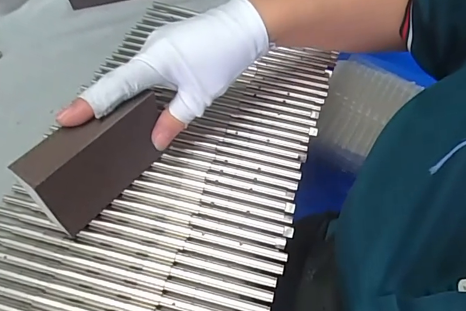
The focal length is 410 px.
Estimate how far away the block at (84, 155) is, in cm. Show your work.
Endpoints: (31, 195), (155, 95)
Actual size ≈ 11.2 cm
Apparent size = √((155 − 31)² + (195 − 95)²) = 159 px
Distance from the camera = focal length × actual size / apparent size = 410 × 11.2 / 159 = 28.9 cm
